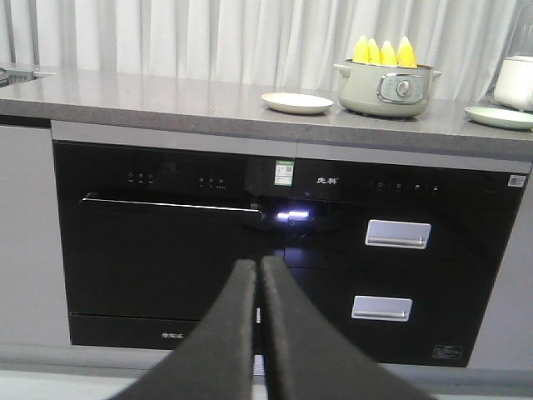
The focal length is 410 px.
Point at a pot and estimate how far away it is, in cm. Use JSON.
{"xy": [384, 91], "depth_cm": 105.5}
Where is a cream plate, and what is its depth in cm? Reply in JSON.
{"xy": [295, 106], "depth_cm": 104.5}
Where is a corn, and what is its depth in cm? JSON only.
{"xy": [405, 53], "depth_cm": 117.6}
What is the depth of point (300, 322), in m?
0.082
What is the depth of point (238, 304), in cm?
8.9
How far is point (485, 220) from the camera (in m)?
1.084
